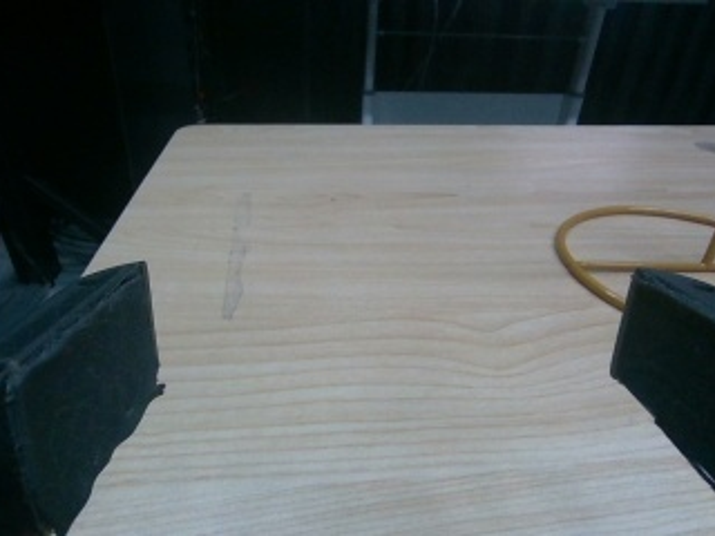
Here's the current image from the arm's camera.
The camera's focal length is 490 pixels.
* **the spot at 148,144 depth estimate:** 134 cm
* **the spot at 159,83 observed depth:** 126 cm
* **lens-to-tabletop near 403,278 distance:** 26 cm
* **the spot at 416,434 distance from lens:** 17 cm
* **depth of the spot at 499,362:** 21 cm
